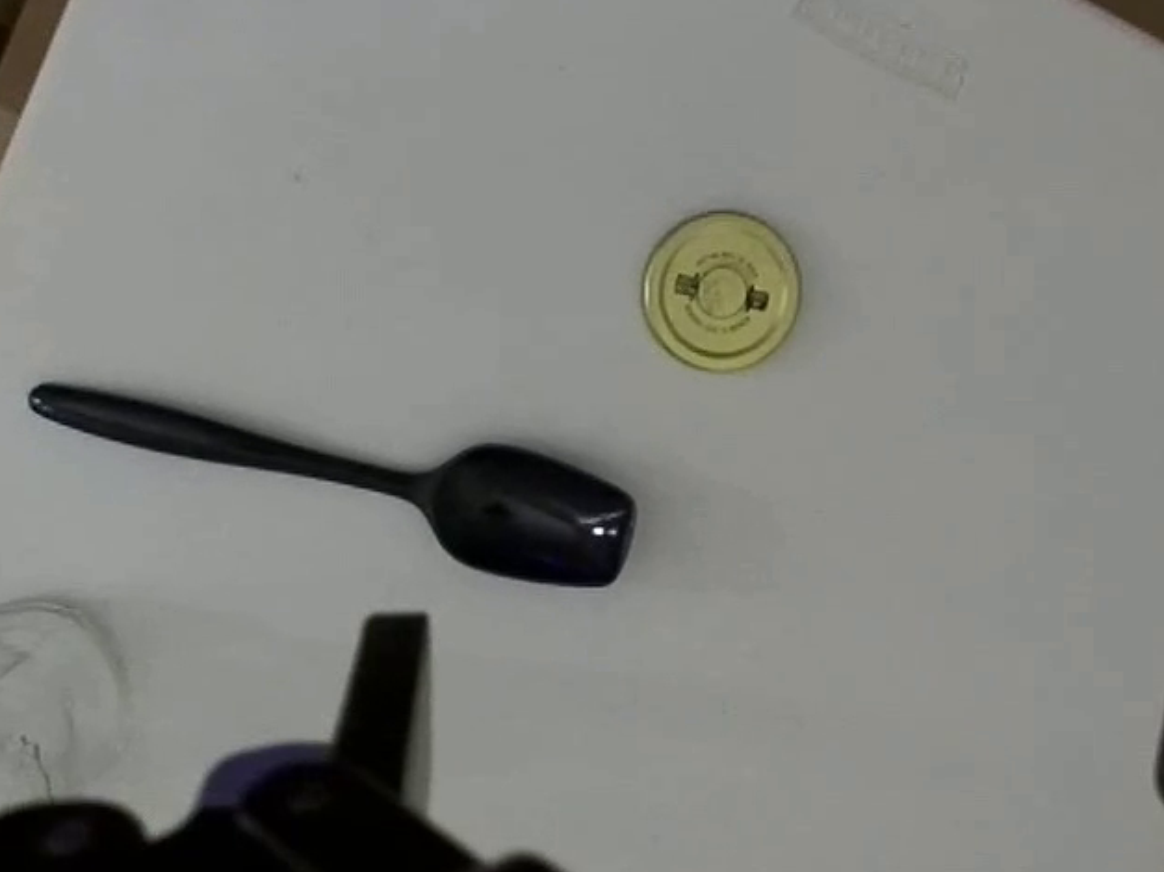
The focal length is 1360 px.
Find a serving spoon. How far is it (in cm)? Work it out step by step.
Pixel: (487, 503)
Opposite edges: (61, 384), (629, 546)
Apparent size = sqrt((629 - 61)**2 + (546 - 384)**2) = 591 px
Actual size ~ 24.2 cm
Distance from the camera = focal length * actual size / apparent size = 1360 * 24.2 / 591 = 55.7 cm
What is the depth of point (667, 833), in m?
0.616
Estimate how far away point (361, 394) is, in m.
0.569
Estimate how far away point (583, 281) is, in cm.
57.0
